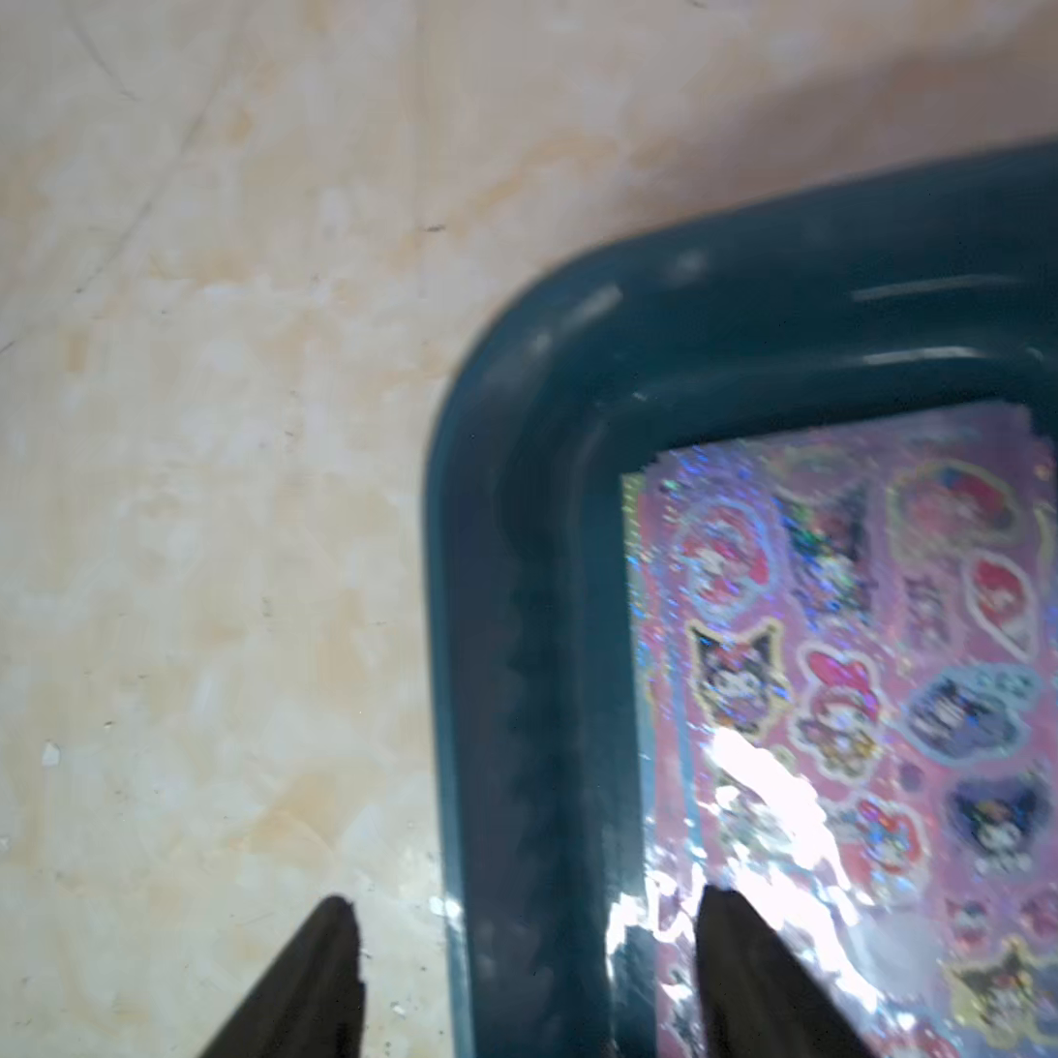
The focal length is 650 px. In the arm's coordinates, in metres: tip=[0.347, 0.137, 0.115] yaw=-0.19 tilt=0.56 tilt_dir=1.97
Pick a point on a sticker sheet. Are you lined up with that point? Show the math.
Sticker sheet: pixel (859, 719)
Where the gripper would land: (647, 744)
Offset right in the picture ≈ 0.054 m
Offset up in the picture ≈ 0.015 m
Picture right, in the arm's axes = (cos(yaw), sin(yaw)) = (cos(-0.19), sin(-0.19)) = (0.982, -0.189)
Picture up, in the arm's axes = (-sin(yaw), cos(yaw)) = (0.189, 0.982)
Move = offset right × picture right + offset up × picture up = 0.054 × (0.982, -0.189) + 0.015 × (0.189, 0.982) = (0.056, 0.005) m
Goal = tip + move = (0.347, 0.137) + (0.056, 0.005) = (0.403, 0.142) m
Distance to move = √(0.056² + 0.005²) = 0.056 m
Lined up (within 0.02 m)? 0.056 ≥ 0.02, so no
